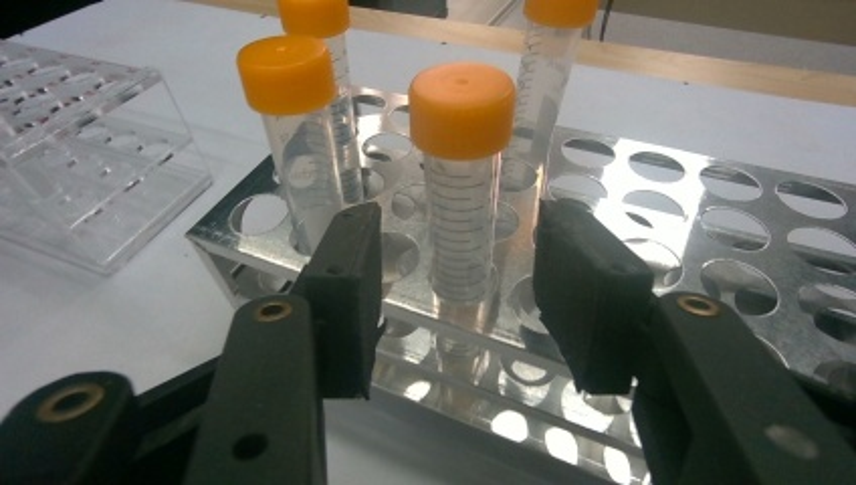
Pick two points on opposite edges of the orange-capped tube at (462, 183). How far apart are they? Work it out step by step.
Actual size ≈ 5.8 cm
Endpoints: (462, 63), (462, 302)
Size in pixels = 302 - 63 = 239 px
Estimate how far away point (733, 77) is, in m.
0.38
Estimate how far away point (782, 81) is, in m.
0.37
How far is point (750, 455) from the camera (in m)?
0.05
